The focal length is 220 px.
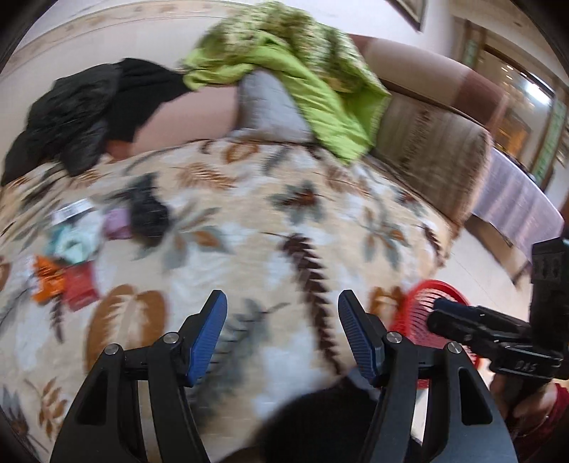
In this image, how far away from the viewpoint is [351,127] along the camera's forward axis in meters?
0.708

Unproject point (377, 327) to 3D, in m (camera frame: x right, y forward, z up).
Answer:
(0.040, 0.081, -0.038)

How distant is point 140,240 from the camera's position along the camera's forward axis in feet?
0.982

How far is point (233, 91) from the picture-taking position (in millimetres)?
647

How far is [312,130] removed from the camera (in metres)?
0.669

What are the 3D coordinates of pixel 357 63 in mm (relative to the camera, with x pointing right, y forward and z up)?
(264, 561, 613)

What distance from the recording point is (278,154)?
617 mm

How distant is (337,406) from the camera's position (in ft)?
0.640

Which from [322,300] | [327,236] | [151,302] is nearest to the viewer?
[151,302]

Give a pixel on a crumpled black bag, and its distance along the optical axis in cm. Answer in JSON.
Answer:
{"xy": [149, 214], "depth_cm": 27.1}

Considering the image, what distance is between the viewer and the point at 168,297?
0.241 metres

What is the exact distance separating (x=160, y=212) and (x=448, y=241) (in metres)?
0.706

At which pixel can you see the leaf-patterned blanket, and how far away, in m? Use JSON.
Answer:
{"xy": [285, 221], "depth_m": 0.394}

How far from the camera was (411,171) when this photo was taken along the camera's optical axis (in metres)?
0.629

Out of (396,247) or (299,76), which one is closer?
(396,247)

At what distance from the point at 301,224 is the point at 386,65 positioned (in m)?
0.776

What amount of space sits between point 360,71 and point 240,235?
71.6 cm

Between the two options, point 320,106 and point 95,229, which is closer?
point 95,229

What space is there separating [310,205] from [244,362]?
32.6 centimetres
